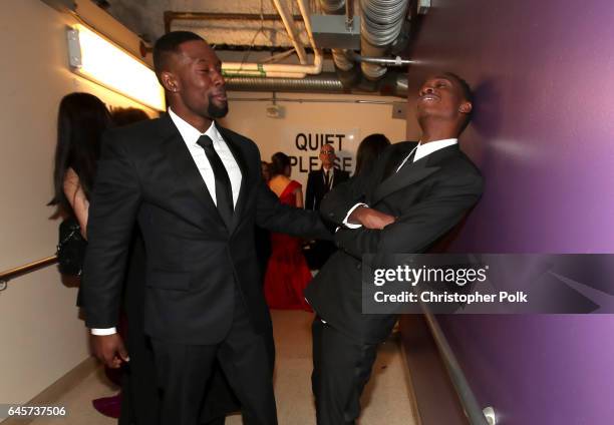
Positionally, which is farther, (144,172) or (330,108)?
(330,108)

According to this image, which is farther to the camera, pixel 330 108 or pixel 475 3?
pixel 330 108

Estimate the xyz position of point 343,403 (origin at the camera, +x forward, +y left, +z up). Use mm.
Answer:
(1685, -155, -811)

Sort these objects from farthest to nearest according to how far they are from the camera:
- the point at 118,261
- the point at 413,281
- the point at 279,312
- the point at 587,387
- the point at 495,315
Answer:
the point at 279,312 > the point at 413,281 > the point at 118,261 > the point at 495,315 > the point at 587,387

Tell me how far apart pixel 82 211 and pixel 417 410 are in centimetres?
236

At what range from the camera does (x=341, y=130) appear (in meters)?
6.37

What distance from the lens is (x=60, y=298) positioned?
2877mm

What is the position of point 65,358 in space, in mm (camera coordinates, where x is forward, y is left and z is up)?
(2887, 1754, -1061)

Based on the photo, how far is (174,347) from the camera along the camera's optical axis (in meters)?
1.55

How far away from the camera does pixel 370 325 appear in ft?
5.15

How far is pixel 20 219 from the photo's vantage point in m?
2.51

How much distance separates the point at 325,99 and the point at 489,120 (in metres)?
5.19

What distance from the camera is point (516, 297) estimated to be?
1080 millimetres

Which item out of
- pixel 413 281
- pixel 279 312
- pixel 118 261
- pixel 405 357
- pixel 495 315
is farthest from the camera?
pixel 279 312

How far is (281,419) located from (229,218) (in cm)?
169

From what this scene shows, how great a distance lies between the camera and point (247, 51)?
231 inches

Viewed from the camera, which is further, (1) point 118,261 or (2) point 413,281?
(2) point 413,281

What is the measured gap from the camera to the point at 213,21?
499cm

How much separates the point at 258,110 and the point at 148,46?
1.92m

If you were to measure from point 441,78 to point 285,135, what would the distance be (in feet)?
16.5

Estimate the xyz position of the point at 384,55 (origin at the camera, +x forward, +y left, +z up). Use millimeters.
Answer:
(4043, -792, 1599)

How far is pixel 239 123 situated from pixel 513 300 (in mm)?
5830

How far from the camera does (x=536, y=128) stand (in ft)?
3.20
